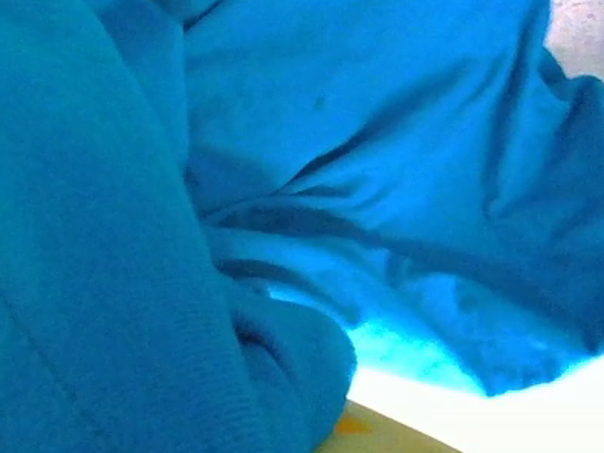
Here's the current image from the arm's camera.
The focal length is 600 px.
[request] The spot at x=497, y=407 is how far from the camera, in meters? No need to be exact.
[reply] 0.35 m
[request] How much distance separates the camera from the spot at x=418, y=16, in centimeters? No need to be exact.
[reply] 27 cm
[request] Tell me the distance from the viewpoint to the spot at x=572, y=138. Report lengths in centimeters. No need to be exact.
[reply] 30 cm
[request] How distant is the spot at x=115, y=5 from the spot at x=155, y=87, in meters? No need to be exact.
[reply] 0.03 m
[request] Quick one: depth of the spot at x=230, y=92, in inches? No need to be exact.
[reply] 9 in
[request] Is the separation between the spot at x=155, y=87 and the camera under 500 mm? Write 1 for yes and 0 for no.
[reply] 1
